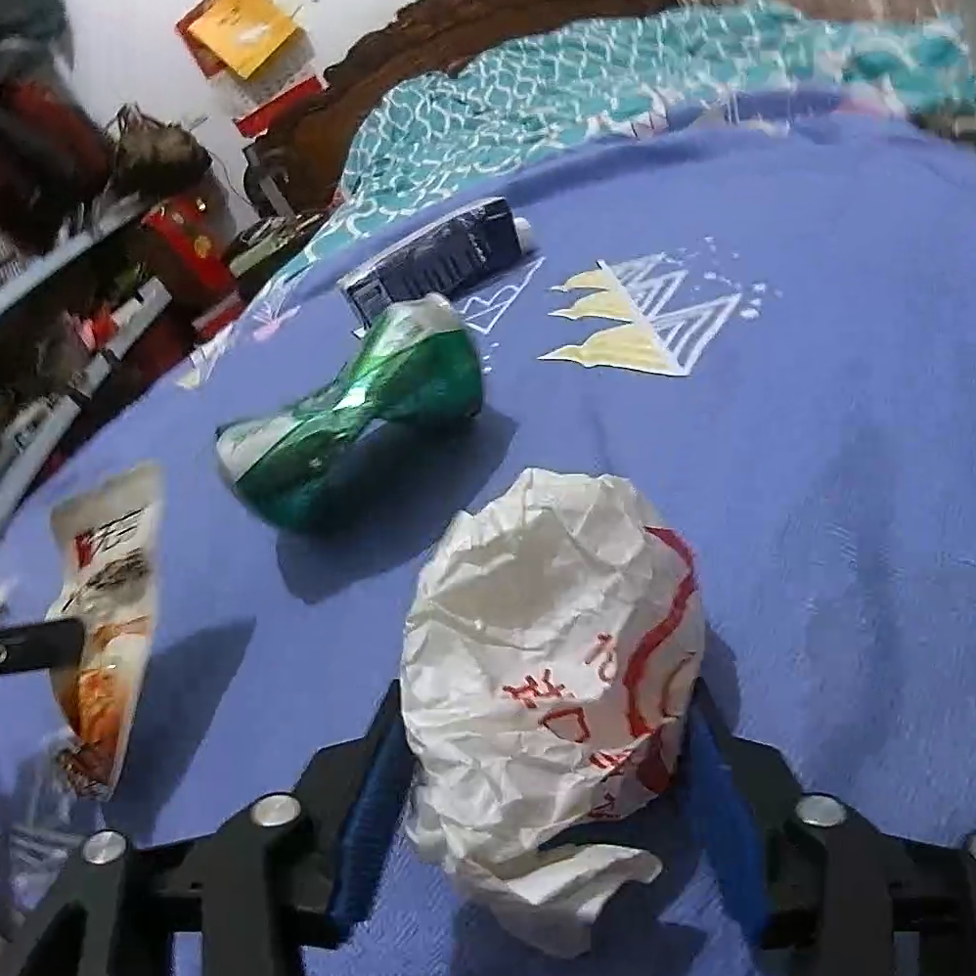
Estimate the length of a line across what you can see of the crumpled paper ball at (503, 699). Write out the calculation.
True size ≈ 5.3 cm
Edge pixels: (399, 678), (684, 736)
Size in pixels = √((684 − 399)² + (736 − 678)²) = 291 px
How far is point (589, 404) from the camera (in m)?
0.225
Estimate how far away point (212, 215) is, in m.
1.863
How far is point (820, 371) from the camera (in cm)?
19.1
